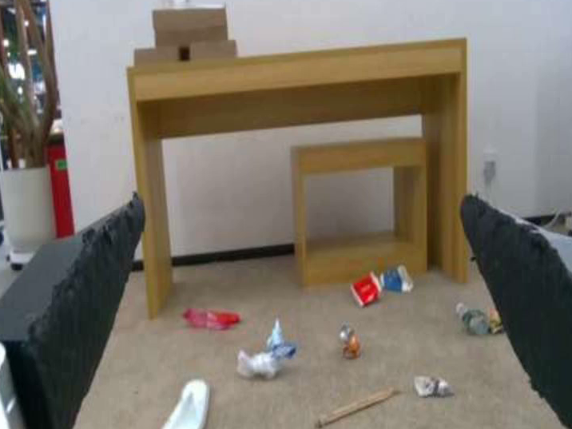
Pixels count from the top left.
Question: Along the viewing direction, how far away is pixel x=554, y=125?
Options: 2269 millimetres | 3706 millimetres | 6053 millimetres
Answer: 2269 millimetres

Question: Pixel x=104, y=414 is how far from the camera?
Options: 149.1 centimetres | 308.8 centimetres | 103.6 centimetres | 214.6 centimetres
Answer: 103.6 centimetres

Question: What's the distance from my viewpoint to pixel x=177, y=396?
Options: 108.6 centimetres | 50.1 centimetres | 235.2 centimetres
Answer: 108.6 centimetres

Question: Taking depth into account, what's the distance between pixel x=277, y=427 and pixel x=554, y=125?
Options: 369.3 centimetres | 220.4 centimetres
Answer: 220.4 centimetres

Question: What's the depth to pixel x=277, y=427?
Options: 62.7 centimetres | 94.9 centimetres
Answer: 94.9 centimetres

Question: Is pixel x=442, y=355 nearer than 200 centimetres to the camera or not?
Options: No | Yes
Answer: Yes

